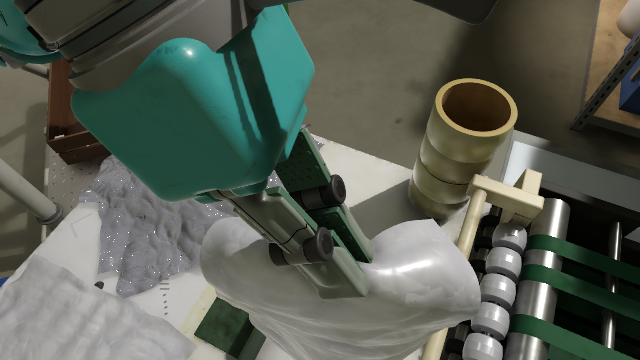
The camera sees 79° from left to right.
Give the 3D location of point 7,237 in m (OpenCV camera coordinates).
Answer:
(-1.126, 0.207, 1.408)

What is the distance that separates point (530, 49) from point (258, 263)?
2115 mm

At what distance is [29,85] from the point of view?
1.844 metres

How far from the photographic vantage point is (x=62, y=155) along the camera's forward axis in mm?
1240

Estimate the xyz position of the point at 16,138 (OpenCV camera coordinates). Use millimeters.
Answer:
(-1293, -177, 1665)

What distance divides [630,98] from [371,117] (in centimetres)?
98.7

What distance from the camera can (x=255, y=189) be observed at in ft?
0.433

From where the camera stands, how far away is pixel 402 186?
0.609 m

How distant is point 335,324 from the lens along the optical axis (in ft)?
0.772

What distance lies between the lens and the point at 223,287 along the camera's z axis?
0.802ft

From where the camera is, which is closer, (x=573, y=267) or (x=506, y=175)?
(x=573, y=267)

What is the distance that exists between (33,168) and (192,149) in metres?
1.839

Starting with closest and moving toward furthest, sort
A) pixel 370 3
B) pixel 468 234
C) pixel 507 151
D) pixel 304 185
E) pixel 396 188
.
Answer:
1. pixel 304 185
2. pixel 468 234
3. pixel 396 188
4. pixel 507 151
5. pixel 370 3

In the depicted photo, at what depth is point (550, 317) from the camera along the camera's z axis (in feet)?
1.313

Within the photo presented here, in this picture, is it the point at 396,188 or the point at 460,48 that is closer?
the point at 396,188

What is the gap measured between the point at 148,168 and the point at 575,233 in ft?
1.833

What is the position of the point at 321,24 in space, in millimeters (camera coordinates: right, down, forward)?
(8, -818, 2054)

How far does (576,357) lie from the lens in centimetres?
41.2

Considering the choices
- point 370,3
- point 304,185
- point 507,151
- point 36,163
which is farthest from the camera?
point 370,3

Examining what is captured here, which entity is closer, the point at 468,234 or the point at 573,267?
the point at 468,234

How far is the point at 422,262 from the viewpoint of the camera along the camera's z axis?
8.32 inches

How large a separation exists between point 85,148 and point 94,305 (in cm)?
91.1

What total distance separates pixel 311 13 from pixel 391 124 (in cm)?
87.1
